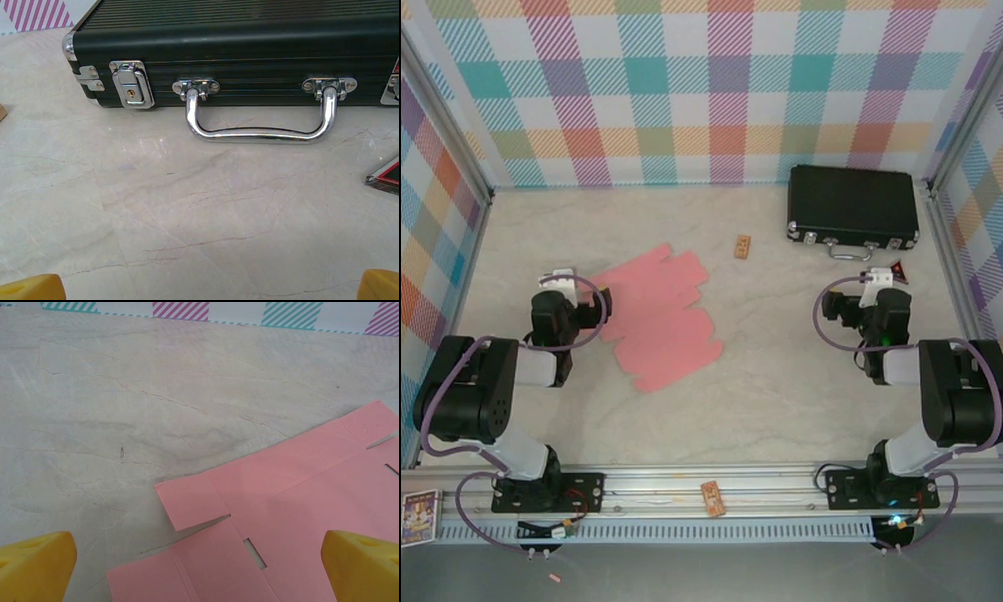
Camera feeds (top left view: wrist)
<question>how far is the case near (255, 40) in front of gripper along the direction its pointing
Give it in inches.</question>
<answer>5.6 in or so.</answer>
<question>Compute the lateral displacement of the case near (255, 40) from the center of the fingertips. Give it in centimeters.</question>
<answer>Maybe 3.0 cm to the right.</answer>
